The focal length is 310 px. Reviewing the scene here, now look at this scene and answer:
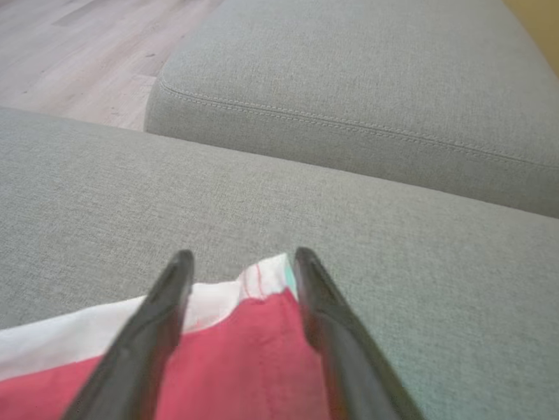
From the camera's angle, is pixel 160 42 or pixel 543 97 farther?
pixel 160 42

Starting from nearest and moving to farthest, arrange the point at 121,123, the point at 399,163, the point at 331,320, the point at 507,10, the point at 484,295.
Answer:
the point at 331,320
the point at 484,295
the point at 399,163
the point at 507,10
the point at 121,123

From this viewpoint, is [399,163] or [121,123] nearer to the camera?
[399,163]

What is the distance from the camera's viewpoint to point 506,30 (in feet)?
1.685

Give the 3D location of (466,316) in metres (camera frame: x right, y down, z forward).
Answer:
(0.094, 0.054, 0.166)

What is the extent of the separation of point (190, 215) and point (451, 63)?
0.384 m

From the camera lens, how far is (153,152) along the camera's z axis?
0.789 ft

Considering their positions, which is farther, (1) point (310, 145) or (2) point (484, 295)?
(1) point (310, 145)

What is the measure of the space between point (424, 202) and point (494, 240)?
48 millimetres

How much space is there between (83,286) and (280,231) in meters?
0.112

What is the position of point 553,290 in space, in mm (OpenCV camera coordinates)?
(153, 46, 188)

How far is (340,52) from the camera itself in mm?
406

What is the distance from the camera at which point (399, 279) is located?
17.6 centimetres

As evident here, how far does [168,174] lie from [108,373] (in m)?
0.178

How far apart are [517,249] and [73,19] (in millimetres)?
1807

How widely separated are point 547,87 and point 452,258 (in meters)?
0.365

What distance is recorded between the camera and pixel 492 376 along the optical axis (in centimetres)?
14.5

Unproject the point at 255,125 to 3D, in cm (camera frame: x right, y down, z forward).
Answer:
(-2.9, -9.8, 37.3)

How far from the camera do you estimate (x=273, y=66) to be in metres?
0.389

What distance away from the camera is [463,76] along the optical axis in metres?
0.397

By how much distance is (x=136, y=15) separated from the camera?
1.414 metres

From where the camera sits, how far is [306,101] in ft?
1.209

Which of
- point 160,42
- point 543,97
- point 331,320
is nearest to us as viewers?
point 331,320
